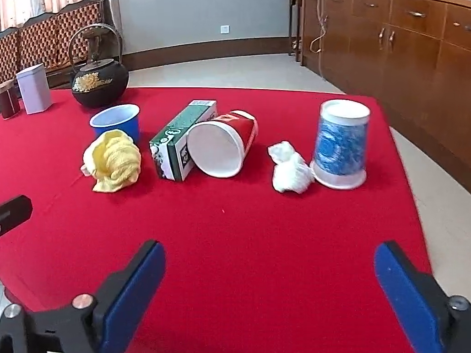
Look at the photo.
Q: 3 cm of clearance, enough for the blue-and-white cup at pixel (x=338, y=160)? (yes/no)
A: no
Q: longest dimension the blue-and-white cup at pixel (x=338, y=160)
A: 10.2 cm
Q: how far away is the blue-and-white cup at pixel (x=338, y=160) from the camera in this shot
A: 30.1 cm
